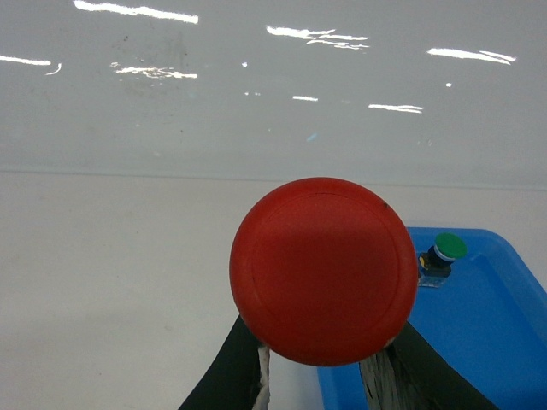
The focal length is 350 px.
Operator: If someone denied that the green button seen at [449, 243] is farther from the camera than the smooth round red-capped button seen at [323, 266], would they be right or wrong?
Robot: Wrong.
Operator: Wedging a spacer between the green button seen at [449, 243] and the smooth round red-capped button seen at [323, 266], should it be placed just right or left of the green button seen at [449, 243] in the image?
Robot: Left.
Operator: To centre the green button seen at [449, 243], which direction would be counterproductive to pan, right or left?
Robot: Left.
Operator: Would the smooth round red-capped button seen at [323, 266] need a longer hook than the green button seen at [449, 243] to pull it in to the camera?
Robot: No.
